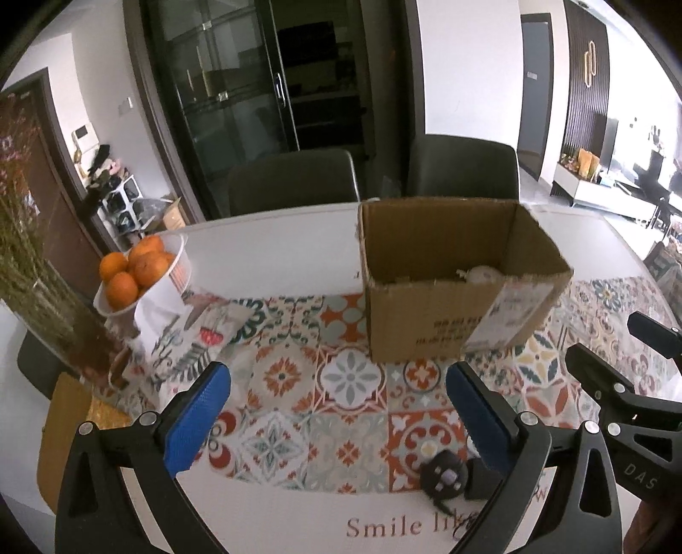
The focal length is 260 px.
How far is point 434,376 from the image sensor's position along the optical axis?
31.0 cm

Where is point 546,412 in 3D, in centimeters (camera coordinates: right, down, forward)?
(27.8, 16.4, 23.7)

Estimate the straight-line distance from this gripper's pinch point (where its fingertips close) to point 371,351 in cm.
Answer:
19.2

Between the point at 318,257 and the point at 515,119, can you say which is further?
the point at 515,119

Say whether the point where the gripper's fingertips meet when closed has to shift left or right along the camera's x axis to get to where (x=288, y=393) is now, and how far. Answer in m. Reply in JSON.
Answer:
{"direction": "left", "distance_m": 0.064}

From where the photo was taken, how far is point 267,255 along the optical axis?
524 mm

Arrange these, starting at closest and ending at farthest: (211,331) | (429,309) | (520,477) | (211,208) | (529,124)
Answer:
1. (520,477)
2. (429,309)
3. (211,331)
4. (211,208)
5. (529,124)

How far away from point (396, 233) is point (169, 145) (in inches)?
65.64

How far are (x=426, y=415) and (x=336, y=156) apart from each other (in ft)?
1.986

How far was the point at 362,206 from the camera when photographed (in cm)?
31.9

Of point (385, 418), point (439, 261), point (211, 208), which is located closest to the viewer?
point (385, 418)

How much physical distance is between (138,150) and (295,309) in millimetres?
1744

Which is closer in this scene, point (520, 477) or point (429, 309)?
point (520, 477)

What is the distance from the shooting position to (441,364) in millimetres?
321

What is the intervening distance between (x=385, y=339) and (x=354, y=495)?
0.611ft

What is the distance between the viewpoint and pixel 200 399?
0.270 feet

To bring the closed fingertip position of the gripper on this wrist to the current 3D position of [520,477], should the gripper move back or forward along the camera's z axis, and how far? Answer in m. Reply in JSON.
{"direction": "back", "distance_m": 0.090}

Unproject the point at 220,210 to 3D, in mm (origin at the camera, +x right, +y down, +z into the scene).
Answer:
(-851, -571, 1697)

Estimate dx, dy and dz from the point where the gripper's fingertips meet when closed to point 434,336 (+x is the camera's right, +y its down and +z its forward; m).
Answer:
(0.109, 0.018, 0.149)

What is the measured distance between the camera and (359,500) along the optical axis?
0.718ft

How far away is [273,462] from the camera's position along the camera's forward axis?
0.259 m

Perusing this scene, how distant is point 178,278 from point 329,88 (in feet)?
9.772

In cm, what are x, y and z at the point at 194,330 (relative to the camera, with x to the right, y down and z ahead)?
(-20.7, 5.8, 33.3)

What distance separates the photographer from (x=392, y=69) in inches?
41.76

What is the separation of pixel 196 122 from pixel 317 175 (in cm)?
123.7

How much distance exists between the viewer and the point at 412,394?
0.982 ft

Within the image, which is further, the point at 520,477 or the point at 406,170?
the point at 406,170
